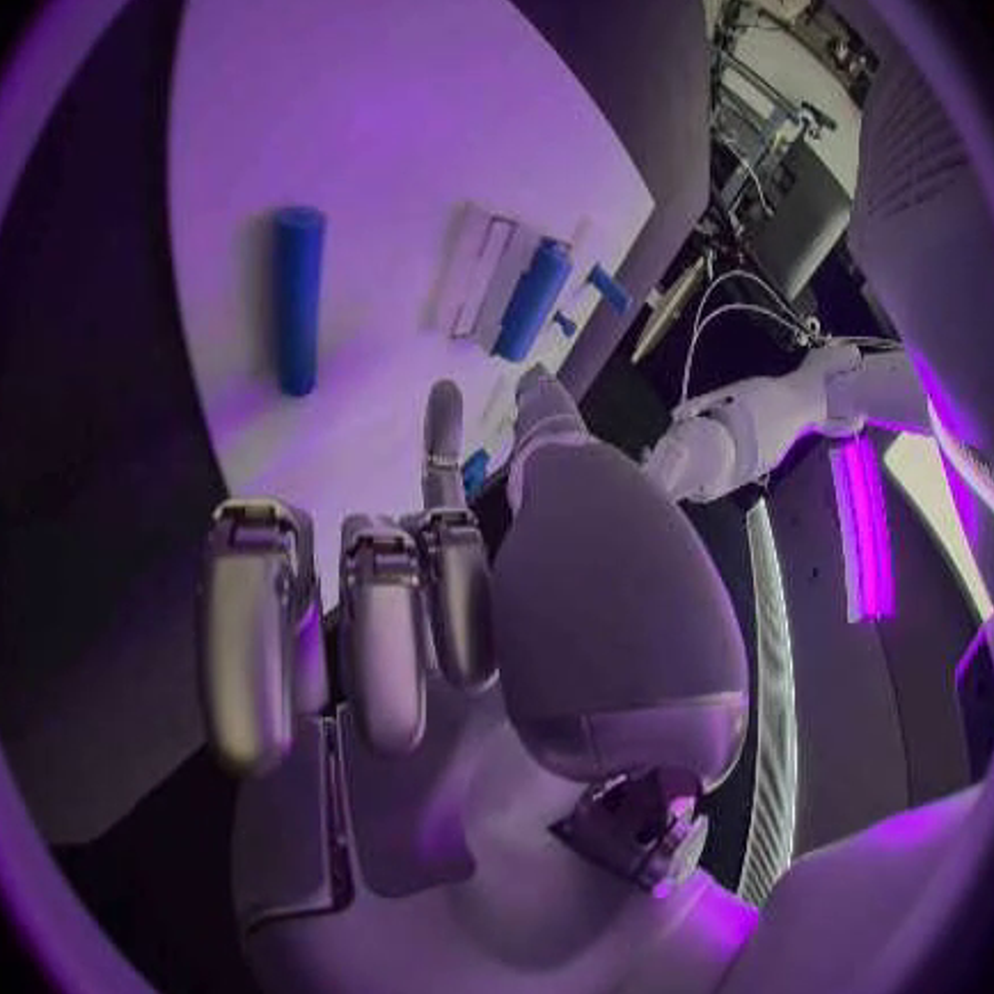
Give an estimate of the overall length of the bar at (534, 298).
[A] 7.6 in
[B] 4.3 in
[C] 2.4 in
C
